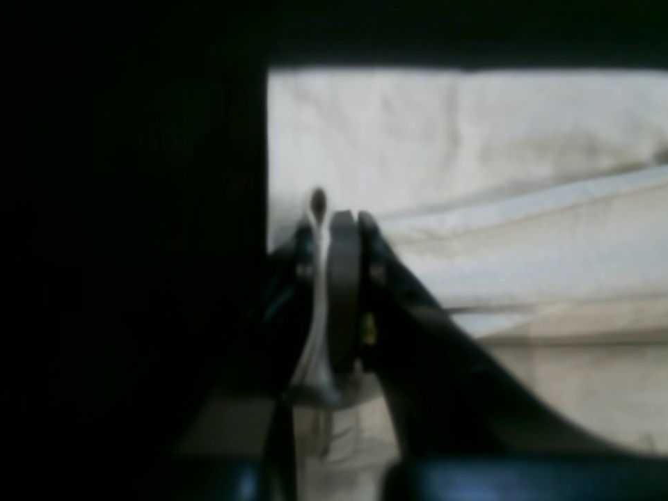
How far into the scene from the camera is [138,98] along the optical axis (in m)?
0.154

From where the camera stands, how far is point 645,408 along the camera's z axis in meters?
0.143

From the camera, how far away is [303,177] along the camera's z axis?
0.148 meters

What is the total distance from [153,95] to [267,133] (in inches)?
1.98

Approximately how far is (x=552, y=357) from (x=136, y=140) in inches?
7.45

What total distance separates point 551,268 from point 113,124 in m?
0.181

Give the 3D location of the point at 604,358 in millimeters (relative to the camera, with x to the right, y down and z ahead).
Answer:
(106, 42, 146)

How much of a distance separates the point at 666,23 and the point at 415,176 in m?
0.103

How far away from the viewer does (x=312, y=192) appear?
0.148 meters

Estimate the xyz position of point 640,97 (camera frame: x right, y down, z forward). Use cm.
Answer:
(11.2, -5.6, 13.7)

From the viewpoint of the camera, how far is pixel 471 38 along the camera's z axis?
139 mm

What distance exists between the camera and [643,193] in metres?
0.136

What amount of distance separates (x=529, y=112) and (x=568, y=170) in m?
0.026

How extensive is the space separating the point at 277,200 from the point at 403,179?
4.9cm

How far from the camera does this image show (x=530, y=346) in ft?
0.487

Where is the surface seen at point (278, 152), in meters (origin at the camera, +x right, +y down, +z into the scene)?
(-0.022, -0.038, 0.148)

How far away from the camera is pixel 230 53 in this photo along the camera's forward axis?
149 millimetres

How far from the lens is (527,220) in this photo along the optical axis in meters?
0.137
